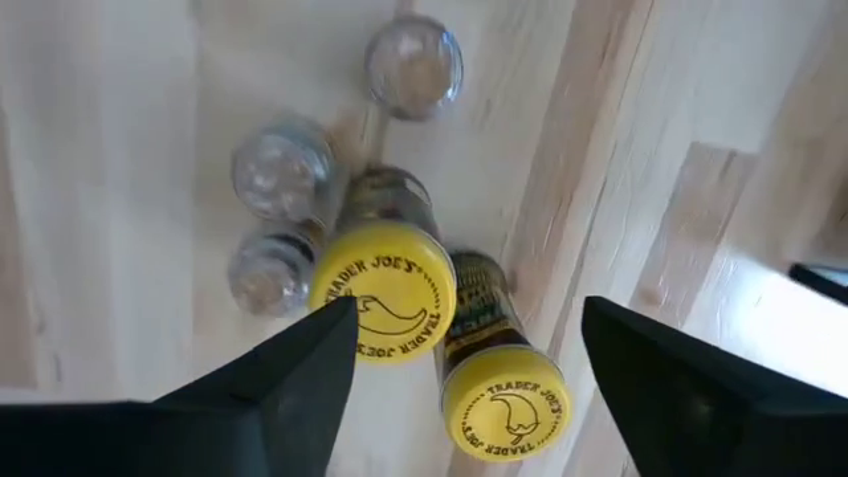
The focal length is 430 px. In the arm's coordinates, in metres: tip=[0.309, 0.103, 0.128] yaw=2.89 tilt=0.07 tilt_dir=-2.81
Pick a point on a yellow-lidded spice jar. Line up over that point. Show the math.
Yellow-lidded spice jar: at (384, 264)
Going straight down, the gripper lands at: (457, 261)
Gap right in the picture ≈ -0.024 m
Gap up in the picture ≈ 0.001 m
Picture right, in the arm's axes = (cos(yaw), sin(yaw)) = (cos(2.89), sin(2.89)) = (-0.969, 0.249)
Picture up, in the arm's axes = (-sin(yaw), cos(yaw)) = (-0.249, -0.969)
Move = gap right · picture right + gap up · picture up = -0.024 · (-0.969, 0.249) + 0.001 · (-0.249, -0.969) = (0.023, -0.007) m
Goal = tip + move = (0.309, 0.103) + (0.023, -0.007) = (0.332, 0.096) m
Length of the move = √(0.023² + (-0.007)²) = 0.024 m
Lined up to begin with (within 0.02 m)? 0.024 ≥ 0.02, so no
